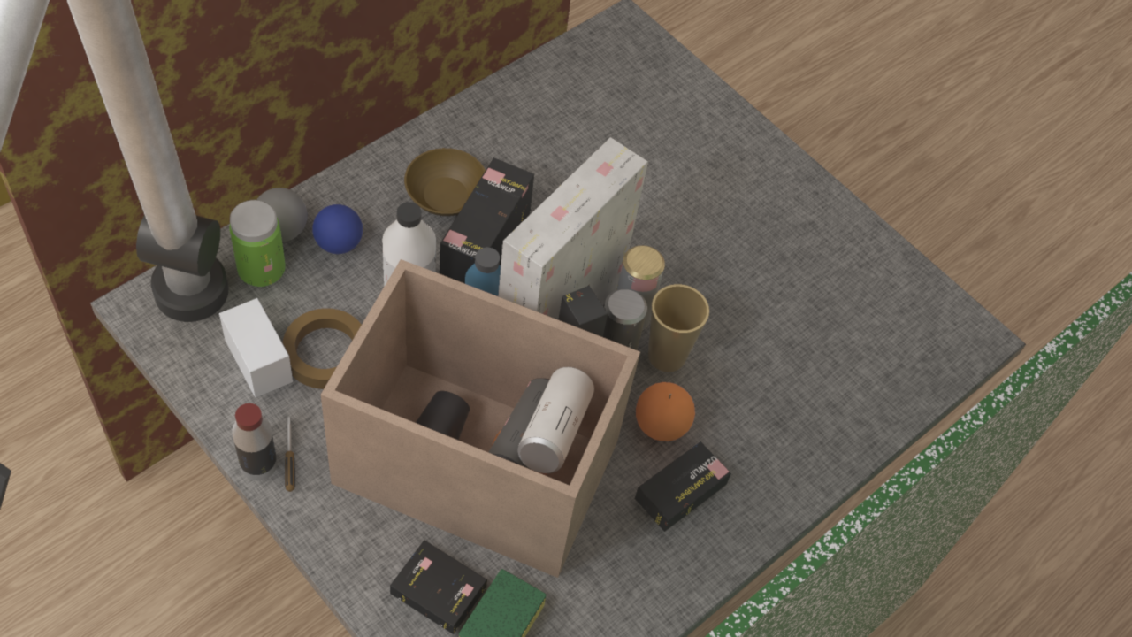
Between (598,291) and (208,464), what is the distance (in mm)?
1006

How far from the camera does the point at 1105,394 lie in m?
2.747

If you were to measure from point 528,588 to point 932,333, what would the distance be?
0.681 meters

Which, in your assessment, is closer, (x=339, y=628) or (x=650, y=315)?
(x=650, y=315)

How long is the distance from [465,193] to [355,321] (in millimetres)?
270

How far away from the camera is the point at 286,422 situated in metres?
1.737

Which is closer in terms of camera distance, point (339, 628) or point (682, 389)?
point (682, 389)

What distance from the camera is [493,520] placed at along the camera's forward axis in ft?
5.246

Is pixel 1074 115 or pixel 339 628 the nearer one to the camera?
pixel 339 628

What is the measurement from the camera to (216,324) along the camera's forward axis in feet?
5.923

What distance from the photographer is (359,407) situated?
59.42 inches

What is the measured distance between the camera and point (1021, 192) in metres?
3.011

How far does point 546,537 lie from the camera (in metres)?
1.579

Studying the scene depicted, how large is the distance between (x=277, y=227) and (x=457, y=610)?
0.544 metres

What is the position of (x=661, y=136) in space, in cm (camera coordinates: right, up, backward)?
(14.1, 26.8, -204.6)

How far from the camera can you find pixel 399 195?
194.5 cm

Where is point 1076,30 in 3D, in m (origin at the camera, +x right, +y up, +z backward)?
(1.213, 0.683, -3.300)
